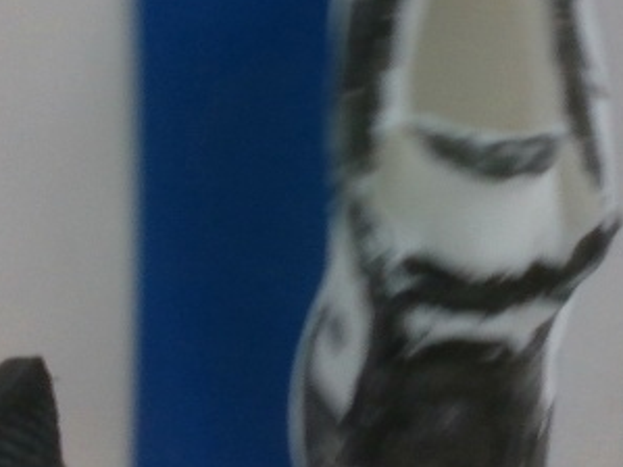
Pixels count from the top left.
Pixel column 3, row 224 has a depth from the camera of 223 millimetres.
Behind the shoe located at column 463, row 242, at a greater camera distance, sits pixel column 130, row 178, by 69 millimetres.
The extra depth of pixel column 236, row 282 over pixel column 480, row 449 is 59 millimetres.
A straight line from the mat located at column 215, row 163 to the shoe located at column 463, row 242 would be 83 millimetres long.
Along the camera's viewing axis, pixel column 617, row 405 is 223 millimetres out.
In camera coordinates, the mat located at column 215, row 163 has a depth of 217 millimetres.
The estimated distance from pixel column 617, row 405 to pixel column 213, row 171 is 109 millimetres.
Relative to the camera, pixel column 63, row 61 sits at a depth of 217 millimetres.
